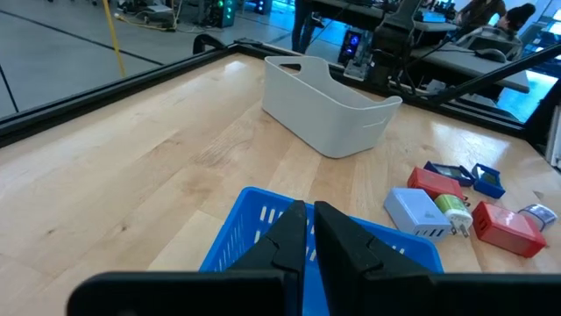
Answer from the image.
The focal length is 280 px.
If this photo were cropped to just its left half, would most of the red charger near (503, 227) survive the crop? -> no
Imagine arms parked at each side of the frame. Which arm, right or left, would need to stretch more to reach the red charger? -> left
